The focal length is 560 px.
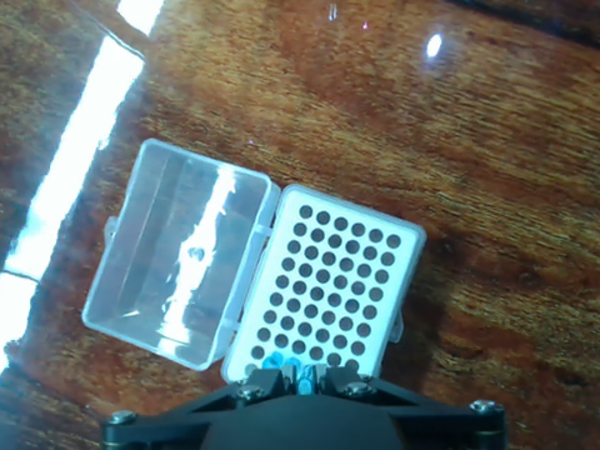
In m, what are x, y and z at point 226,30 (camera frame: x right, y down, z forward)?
(-0.050, -0.132, 0.385)

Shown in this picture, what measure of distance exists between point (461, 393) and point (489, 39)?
233 millimetres

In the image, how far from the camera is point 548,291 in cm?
36.3

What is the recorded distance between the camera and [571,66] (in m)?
0.366

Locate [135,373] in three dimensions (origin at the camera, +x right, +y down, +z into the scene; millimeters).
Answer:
(-109, 99, 382)

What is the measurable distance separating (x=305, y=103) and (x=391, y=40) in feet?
0.233

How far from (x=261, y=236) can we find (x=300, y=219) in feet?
0.103

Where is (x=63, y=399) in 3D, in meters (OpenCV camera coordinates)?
(-0.158, 0.116, 0.384)

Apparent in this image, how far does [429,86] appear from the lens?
1.225ft

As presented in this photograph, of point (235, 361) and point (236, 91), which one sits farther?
point (236, 91)

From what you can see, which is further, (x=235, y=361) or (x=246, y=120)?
(x=246, y=120)

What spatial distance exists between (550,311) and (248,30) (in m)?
0.273

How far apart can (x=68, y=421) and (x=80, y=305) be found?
77mm

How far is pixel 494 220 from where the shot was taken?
0.367 meters

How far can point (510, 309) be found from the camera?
36.5cm

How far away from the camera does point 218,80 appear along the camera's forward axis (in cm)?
38.4

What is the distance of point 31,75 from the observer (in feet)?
1.289

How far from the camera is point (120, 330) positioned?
37.7cm

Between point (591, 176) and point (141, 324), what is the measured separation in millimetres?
310

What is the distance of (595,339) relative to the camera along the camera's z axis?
0.360m
